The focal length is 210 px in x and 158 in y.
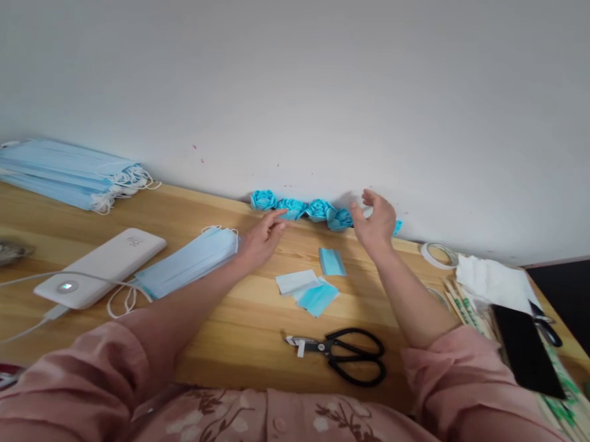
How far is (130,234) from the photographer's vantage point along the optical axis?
325 millimetres

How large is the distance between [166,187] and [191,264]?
0.252 meters

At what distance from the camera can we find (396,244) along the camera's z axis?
505 millimetres

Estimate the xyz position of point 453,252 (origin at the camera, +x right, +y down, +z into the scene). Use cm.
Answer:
(39.7, 10.6, 52.8)

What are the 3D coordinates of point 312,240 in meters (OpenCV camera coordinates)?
(0.036, 0.058, 0.448)

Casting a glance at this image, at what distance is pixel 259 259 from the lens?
0.321m

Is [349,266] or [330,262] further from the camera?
[349,266]

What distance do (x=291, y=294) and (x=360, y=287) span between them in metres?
0.169

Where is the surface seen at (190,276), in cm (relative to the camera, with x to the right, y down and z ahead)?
(-16.5, 11.5, 32.0)

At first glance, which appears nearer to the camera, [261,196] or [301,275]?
[301,275]

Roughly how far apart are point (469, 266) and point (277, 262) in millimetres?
470

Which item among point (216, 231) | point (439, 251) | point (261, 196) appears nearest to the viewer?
point (216, 231)

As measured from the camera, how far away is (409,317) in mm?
293

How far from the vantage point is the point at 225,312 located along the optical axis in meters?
0.303

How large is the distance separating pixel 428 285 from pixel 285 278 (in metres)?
0.314

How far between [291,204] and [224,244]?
17.8 centimetres

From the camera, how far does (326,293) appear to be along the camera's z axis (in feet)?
1.178

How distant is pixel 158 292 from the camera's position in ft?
0.965

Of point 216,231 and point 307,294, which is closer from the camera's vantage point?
point 307,294

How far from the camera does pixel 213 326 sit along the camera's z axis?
11.35 inches

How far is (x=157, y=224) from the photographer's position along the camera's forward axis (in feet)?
1.249

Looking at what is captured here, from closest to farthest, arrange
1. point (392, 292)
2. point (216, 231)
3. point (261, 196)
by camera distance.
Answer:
1. point (392, 292)
2. point (216, 231)
3. point (261, 196)

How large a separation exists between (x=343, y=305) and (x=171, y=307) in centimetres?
26.0
